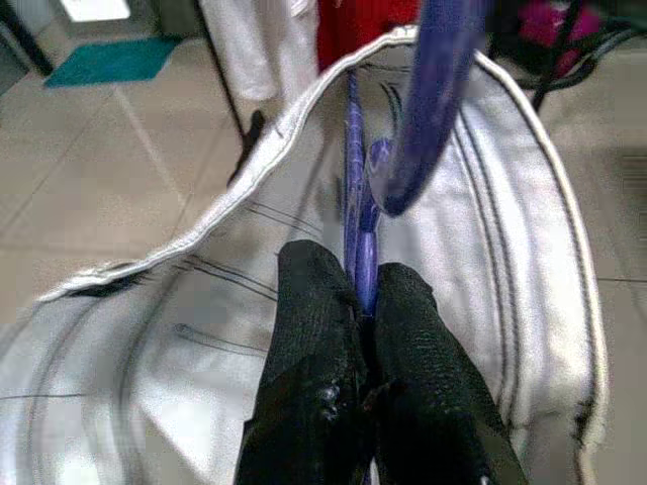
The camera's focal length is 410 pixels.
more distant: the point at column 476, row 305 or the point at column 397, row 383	point at column 476, row 305
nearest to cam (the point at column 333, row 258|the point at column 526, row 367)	point at column 333, row 258
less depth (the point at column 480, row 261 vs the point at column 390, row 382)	point at column 390, row 382
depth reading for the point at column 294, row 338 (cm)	6.3
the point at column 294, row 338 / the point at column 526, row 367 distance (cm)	8.8
